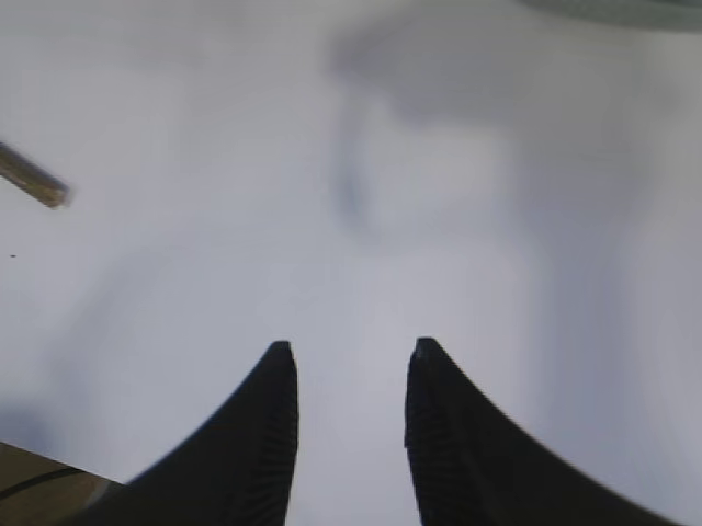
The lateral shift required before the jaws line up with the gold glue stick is 7.8 inches left.
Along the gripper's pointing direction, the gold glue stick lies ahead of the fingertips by 9.5 inches.
